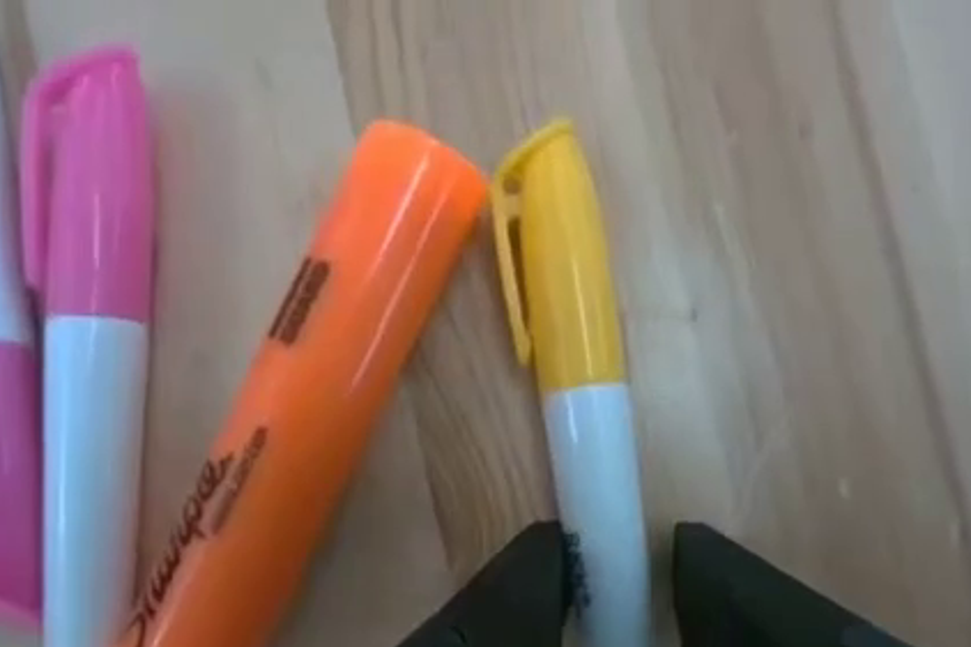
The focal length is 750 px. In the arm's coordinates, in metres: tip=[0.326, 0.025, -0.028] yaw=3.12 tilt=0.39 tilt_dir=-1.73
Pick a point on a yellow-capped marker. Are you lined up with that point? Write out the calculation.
Yellow-capped marker: at (576, 415)
Spot straight below the gripper: (616, 545)
Error right in the image ≈ -0.007 m
Error up in the image ≈ 0.019 m
Image right, in the arm's axes = (cos(yaw), sin(yaw)) = (cos(3.12), sin(3.12)) = (-1.000, 0.022)
Image up, in the arm's axes = (-sin(yaw), cos(yaw)) = (-0.022, -1.000)
Move = error right * image right + error up * image up = -0.007 * (-1.000, 0.022) + 0.019 * (-0.022, -1.000) = (0.007, -0.019) m
New position = tip + move = (0.326, 0.025) + (0.007, -0.019) = (0.333, 0.006) m
Length of the move = sqrt(0.007^2 + (-0.019)^2) = 0.02025 m
Lined up (within 0.02 m)? 0.02025 >= 0.02, so no
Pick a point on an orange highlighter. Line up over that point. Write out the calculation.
Orange highlighter: at (277, 415)
Spot straight below the gripper: (616, 545)
Error right in the image ≈ -0.041 m
Error up in the image ≈ 0.018 m
Image right, in the arm's axes = (cos(yaw), sin(yaw)) = (cos(3.12), sin(3.12)) = (-1.000, 0.022)
Image up, in the arm's axes = (-sin(yaw), cos(yaw)) = (-0.022, -1.000)
Move = error right * image right + error up * image up = -0.041 * (-1.000, 0.022) + 0.018 * (-0.022, -1.000) = (0.041, -0.019) m
New position = tip + move = (0.326, 0.025) + (0.041, -0.019) = (0.367, 0.006) m
Length of the move = sqrt(0.041^2 + (-0.019)^2) = 0.045 m
Already lined up (within 0.02 m)? 0.045 >= 0.02, so no
